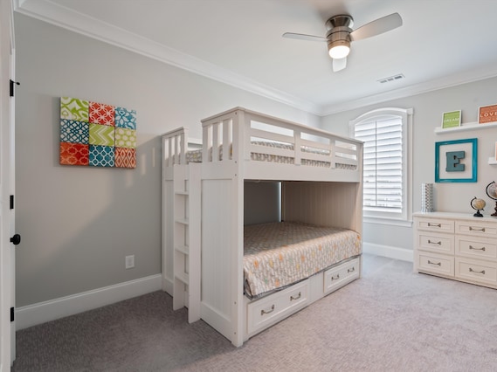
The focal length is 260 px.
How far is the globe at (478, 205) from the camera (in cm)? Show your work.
Endpoints: (477, 197), (477, 217)
Actual span ≈ 23.9 cm
Apparent span = 217 - 197 = 20 px
Distance from the camera = focal length × actual span / apparent span = 260 × 23.9 / 20 = 310.7 cm
